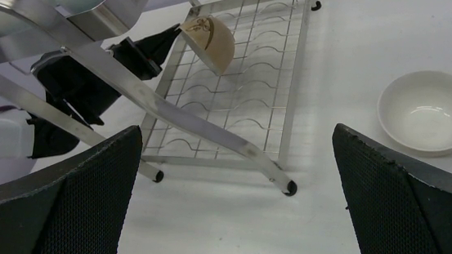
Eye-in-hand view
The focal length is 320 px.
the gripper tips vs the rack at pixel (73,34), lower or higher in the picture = Lower.
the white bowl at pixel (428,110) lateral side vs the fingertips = Right.
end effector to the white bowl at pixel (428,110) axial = 175 millimetres.
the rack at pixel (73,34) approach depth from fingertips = 108 millimetres.
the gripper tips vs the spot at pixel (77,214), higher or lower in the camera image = Higher.
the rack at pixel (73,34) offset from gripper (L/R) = Left: 129 millimetres.
